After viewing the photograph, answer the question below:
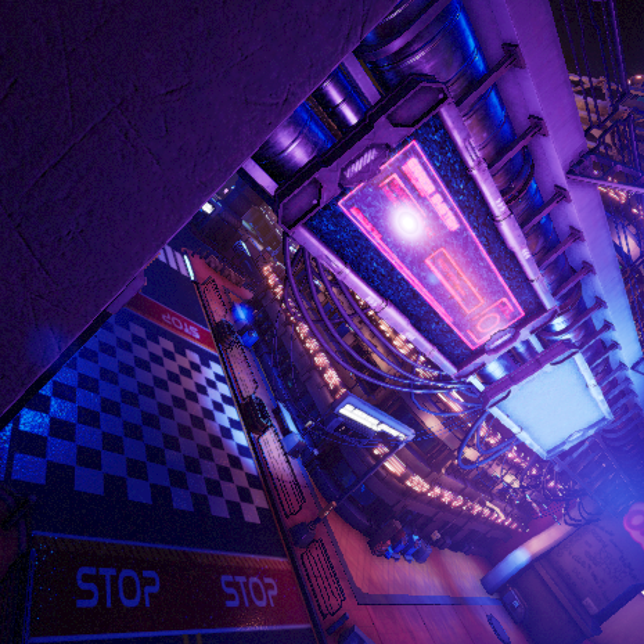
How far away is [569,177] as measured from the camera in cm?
842

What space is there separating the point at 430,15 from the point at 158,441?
1794 cm

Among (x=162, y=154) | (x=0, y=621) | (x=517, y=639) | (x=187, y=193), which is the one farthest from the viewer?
(x=517, y=639)

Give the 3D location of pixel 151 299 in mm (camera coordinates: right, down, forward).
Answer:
(-10377, -1466, 28042)

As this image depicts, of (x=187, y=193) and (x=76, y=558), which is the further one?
(x=76, y=558)

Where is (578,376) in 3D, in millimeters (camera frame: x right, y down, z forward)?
(8036, 1662, 13463)

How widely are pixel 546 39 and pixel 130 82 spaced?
20.5 feet

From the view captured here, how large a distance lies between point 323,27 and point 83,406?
55.2ft

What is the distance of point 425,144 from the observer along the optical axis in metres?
6.52

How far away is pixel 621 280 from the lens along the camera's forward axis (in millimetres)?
11713

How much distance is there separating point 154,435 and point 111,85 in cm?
1725

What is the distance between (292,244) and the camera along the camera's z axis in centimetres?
6781

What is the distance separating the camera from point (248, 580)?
17.1 m

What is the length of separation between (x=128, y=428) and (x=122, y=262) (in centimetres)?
1506

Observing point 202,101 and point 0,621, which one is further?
point 0,621

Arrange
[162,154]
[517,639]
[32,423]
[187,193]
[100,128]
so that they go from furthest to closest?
[517,639]
[32,423]
[187,193]
[162,154]
[100,128]

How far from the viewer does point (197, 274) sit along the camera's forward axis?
37.4 metres

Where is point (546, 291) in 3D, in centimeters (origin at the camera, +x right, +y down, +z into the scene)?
(511, -71, 970)

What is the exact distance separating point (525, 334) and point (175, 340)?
2080cm

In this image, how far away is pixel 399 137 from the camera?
20.2 feet

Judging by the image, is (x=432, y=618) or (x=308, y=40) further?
(x=432, y=618)

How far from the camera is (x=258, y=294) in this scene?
121 ft

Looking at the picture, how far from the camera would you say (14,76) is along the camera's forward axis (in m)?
3.66
